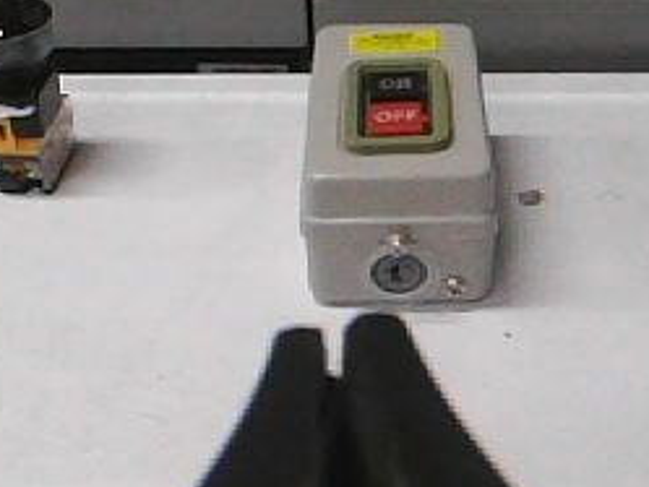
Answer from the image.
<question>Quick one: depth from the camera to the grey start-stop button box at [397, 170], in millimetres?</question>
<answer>Roughly 375 mm from the viewpoint.</answer>
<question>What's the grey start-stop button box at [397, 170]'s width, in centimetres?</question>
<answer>I'd say 5.4 cm.</answer>
